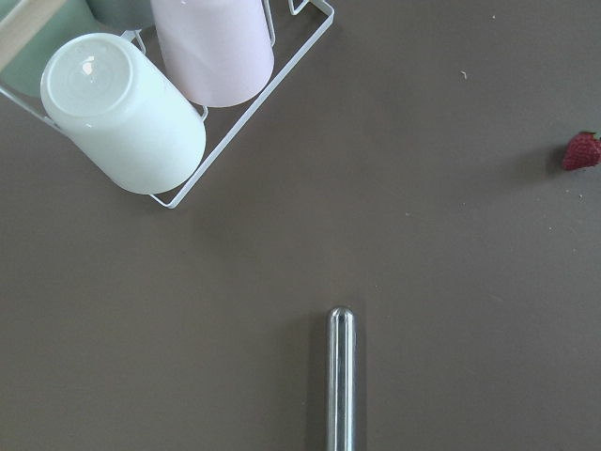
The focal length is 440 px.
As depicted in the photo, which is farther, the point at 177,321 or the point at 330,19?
the point at 330,19

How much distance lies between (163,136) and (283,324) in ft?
0.622

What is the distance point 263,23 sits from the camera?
271mm

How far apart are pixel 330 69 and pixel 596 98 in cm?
24.3

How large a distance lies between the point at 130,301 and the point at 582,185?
1.330 feet

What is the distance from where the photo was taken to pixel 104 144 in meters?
0.233

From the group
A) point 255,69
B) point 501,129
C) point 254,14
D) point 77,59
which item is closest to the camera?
point 77,59

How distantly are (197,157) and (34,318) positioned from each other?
21.2 cm

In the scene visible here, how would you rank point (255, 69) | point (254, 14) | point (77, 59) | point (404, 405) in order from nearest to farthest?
point (77, 59) < point (254, 14) < point (255, 69) < point (404, 405)

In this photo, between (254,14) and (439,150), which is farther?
(439,150)

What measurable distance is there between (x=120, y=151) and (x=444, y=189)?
0.874 feet

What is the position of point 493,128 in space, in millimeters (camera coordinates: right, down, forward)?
(172, -89, 389)

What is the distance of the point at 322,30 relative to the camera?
0.393m

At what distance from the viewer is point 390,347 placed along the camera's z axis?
368mm

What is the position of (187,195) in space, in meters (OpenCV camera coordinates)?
(-0.098, -0.028, 0.378)

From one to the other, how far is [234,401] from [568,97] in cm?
39.7

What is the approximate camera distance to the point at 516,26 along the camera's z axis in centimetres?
39.9

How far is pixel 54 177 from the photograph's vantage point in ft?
1.239

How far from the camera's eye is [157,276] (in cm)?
37.1

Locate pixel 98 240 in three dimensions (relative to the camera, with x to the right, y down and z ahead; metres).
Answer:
(-0.173, 0.010, 0.373)

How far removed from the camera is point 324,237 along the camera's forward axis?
0.377 metres

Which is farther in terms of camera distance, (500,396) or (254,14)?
(500,396)

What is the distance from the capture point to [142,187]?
283 mm
